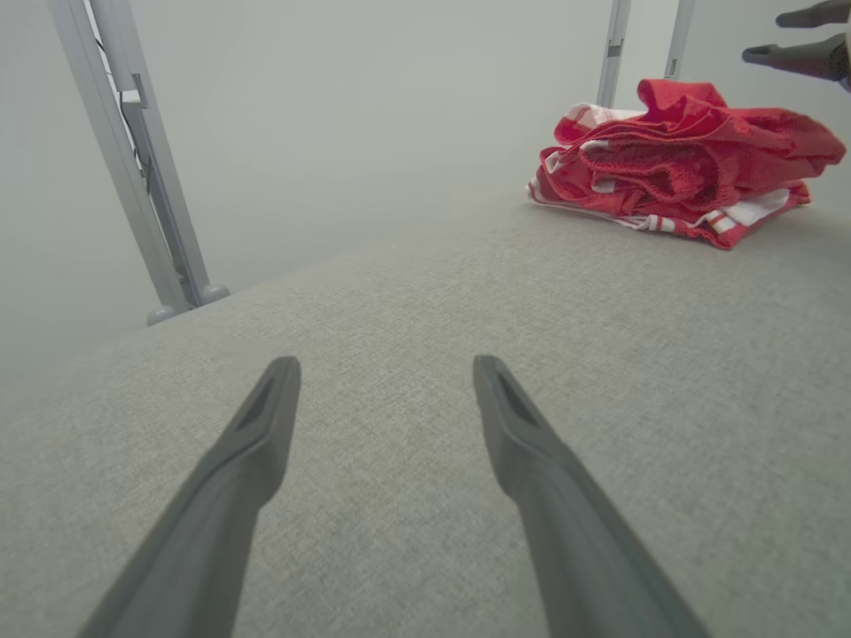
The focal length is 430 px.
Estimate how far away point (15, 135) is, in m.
0.402
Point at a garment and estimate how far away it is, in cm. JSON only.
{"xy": [688, 169], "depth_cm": 29.5}
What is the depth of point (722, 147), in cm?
28.3
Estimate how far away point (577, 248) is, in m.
0.305
